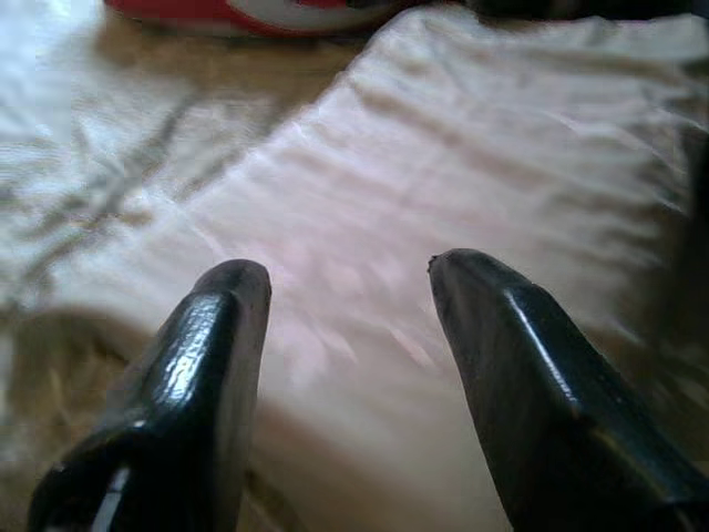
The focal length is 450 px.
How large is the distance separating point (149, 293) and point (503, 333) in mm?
279

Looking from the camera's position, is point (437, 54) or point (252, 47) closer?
point (437, 54)

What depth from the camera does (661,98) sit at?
40.6 cm

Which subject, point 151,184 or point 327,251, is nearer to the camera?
point 327,251

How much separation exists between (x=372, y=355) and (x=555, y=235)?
153mm

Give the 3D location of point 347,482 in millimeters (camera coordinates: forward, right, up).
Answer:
(222, -3, -110)

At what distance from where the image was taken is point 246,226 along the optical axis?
0.344m

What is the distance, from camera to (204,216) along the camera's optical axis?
0.354m

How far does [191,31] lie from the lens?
0.809 meters

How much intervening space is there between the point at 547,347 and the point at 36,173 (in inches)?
26.82

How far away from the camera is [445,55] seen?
1.613 ft

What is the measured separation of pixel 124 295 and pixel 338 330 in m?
0.146

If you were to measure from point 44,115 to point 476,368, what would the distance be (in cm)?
79.1

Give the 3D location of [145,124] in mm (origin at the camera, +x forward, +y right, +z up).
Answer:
(640, -299, 198)

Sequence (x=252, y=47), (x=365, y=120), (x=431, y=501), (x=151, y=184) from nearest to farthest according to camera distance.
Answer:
(x=431, y=501) → (x=365, y=120) → (x=151, y=184) → (x=252, y=47)

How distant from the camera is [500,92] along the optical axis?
437 millimetres

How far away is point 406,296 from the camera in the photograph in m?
0.285

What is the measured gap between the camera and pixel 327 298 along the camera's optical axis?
29.3cm

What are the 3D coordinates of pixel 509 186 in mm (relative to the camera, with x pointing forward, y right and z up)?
(343, 120, 58)

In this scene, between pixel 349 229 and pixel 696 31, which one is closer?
pixel 349 229

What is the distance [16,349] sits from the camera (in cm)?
39.4

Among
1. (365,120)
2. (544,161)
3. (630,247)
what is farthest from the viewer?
(365,120)

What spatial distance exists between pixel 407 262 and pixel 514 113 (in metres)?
0.206
